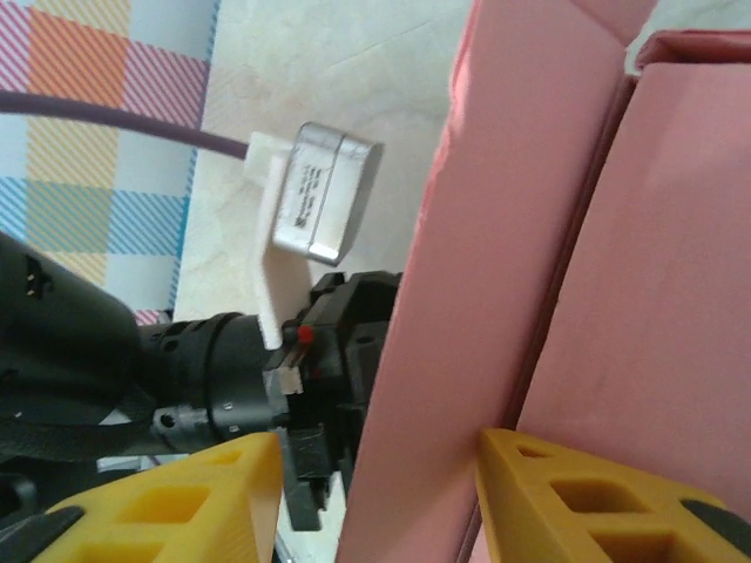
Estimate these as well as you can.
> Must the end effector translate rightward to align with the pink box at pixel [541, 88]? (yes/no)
Yes.
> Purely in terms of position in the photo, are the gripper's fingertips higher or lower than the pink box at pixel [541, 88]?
Lower.
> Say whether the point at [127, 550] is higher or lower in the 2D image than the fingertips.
Lower.
